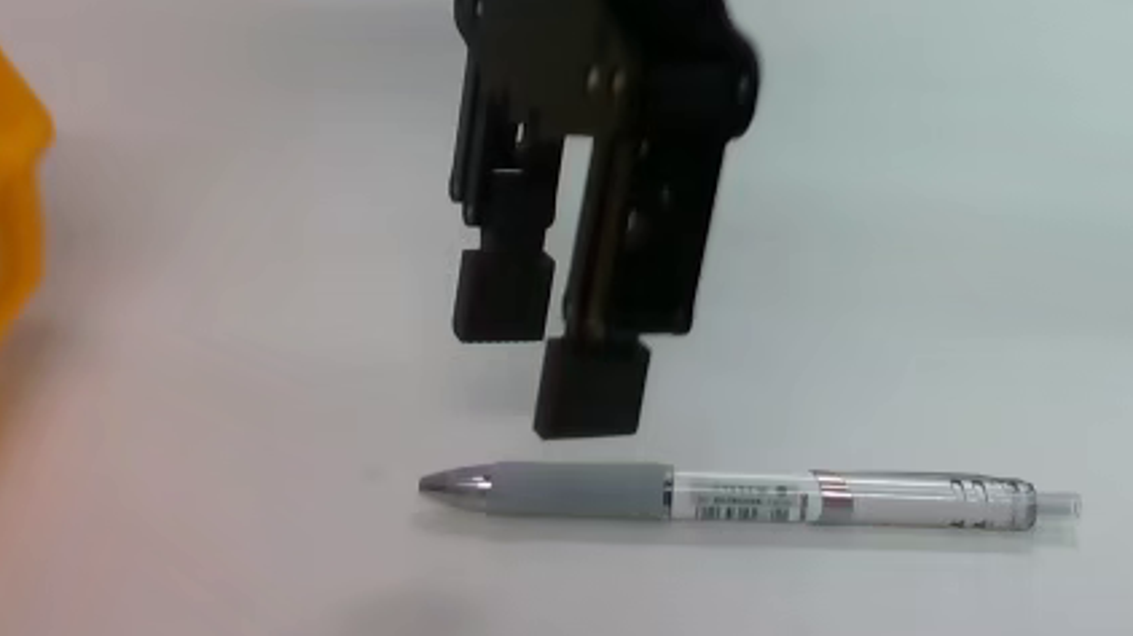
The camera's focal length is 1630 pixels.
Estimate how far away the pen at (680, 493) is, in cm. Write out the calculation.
Physical span ≈ 15.3 cm
Opposite edges: (420, 486), (1077, 506)
Span in pixels = √((1077 − 420)² + (506 − 486)²) = 657 px
Depth = focal length × physical span ÷ span in pixels = 1630 × 15.3 ÷ 657 = 38.0 cm
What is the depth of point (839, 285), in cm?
46.2
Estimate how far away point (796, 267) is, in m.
0.468
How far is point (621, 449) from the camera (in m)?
0.393
